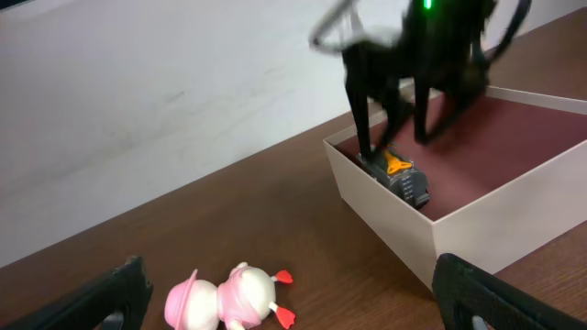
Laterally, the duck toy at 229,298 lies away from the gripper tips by 6.0 cm to the left.
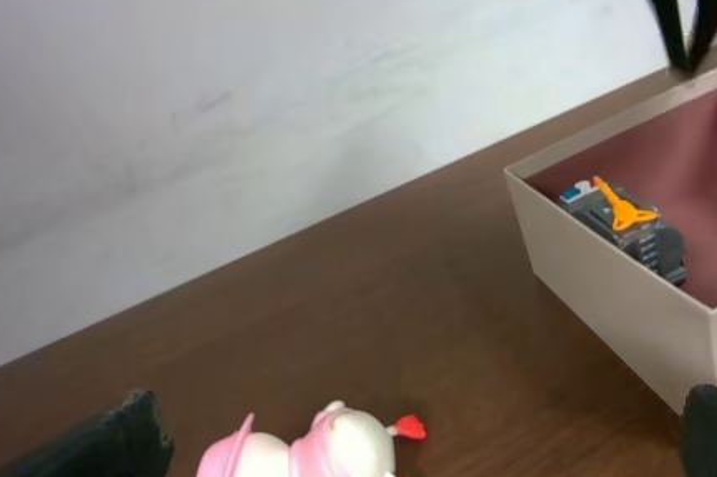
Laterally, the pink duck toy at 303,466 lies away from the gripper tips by 6.5 cm to the left.
